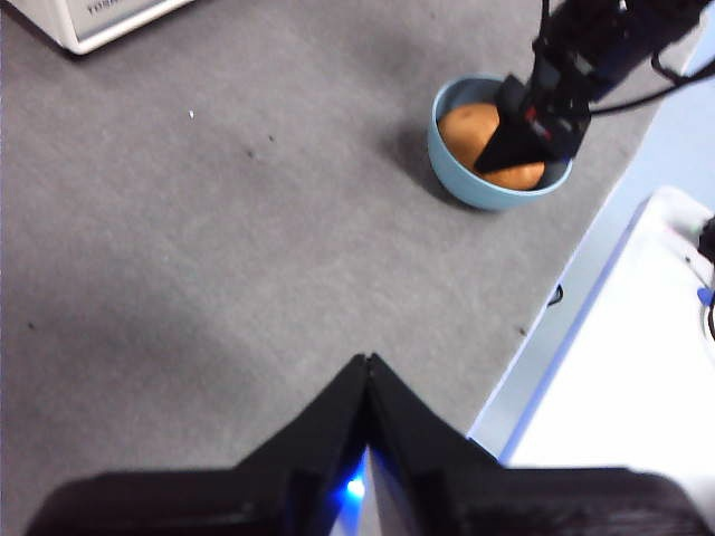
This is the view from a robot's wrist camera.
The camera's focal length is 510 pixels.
measured depth of the blue bowl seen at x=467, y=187: 38.8 centimetres
L/R of the blue bowl w.r.t. gripper: Right
